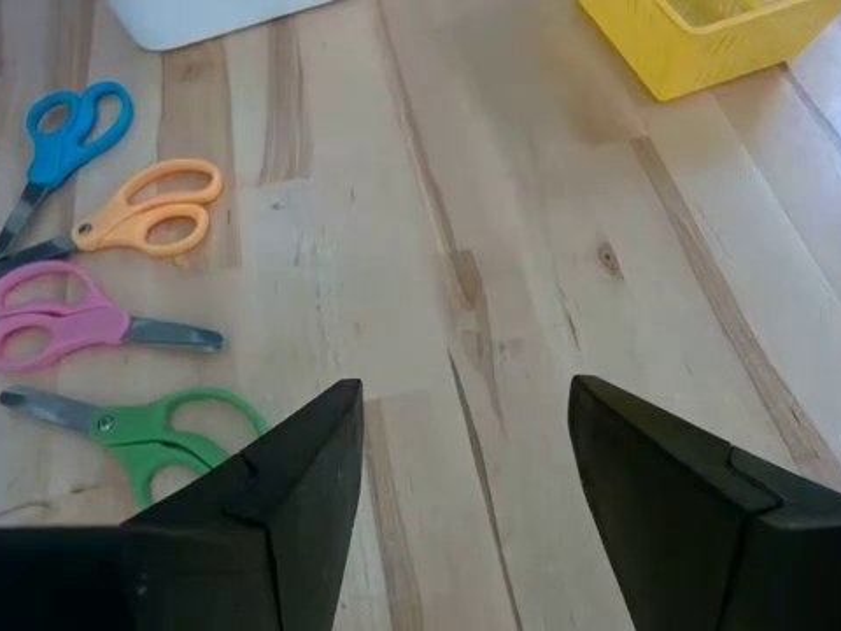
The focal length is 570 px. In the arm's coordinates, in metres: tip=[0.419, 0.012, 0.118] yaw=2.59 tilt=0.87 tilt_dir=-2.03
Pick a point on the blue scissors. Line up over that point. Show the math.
Blue scissors: at (63, 151)
Where the gripper would land: (488, 519)
Gap right in the image: about -0.221 m
Gap up in the image: about 0.189 m
Image right, in the arm's axes = (cos(yaw), sin(yaw)) = (cos(2.59), sin(2.59)) = (-0.852, 0.524)
Image up, in the arm's axes = (-sin(yaw), cos(yaw)) = (-0.524, -0.852)
Move = gap right * image right + gap up * image up = -0.221 * (-0.852, 0.524) + 0.189 * (-0.524, -0.852) = (0.089, -0.277) m
Target = tip + move = (0.419, 0.012) + (0.089, -0.277) = (0.508, -0.265) m
Length of the move = sqrt(0.089^2 + (-0.277)^2) = 0.291 m
Lined up before the move (within 0.02 m)? 0.291 >= 0.02, so no
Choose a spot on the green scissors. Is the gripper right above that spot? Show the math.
Green scissors: at (130, 430)
Where the gripper would land: (488, 519)
Gap right in the image: about -0.147 m
Gap up in the image: about 0.035 m
Image right, in the arm's axes = (cos(yaw), sin(yaw)) = (cos(2.59), sin(2.59)) = (-0.852, 0.524)
Image up, in the arm's axes = (-sin(yaw), cos(yaw)) = (-0.524, -0.852)
Move = gap right * image right + gap up * image up = -0.147 * (-0.852, 0.524) + 0.035 * (-0.524, -0.852) = (0.107, -0.107) m
Target = tip + move = (0.419, 0.012) + (0.107, -0.107) = (0.526, -0.095) m
Length of the move = sqrt(0.107^2 + (-0.107)^2) = 0.151 m
Lined up (within 0.02 m)? 0.151 >= 0.02, so no
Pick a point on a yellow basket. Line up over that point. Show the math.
Yellow basket: at (694, 42)
Where the gripper would land: (488, 519)
Gap right in the image: about 0.108 m
Gap up in the image: about 0.203 m
Image right, in the arm's axes = (cos(yaw), sin(yaw)) = (cos(2.59), sin(2.59)) = (-0.852, 0.524)
Image up, in the arm's axes = (-sin(yaw), cos(yaw)) = (-0.524, -0.852)
Move = gap right * image right + gap up * image up = 0.108 * (-0.852, 0.524) + 0.203 * (-0.524, -0.852) = (-0.198, -0.116) m
Target = tip + move = (0.419, 0.012) + (-0.198, -0.116) = (0.221, -0.104) m
Length of the move = sqrt((-0.198)^2 + (-0.116)^2) = 0.229 m
Lined up before the move (within 0.02 m)? 0.229 >= 0.02, so no
